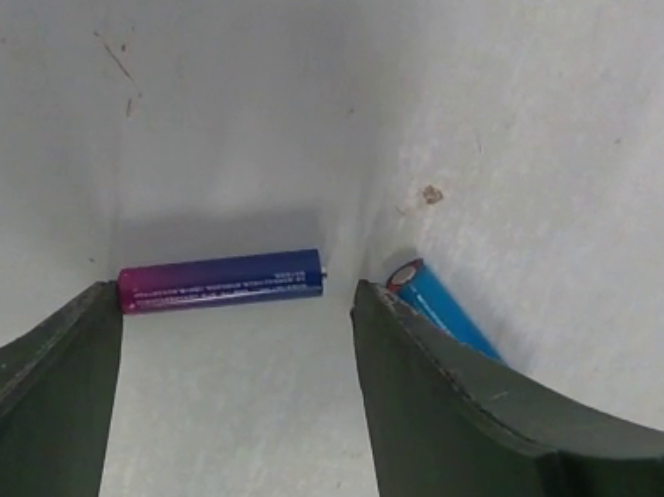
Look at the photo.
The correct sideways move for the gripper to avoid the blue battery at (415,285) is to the left.
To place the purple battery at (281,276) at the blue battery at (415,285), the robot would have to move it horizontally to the right in the image.
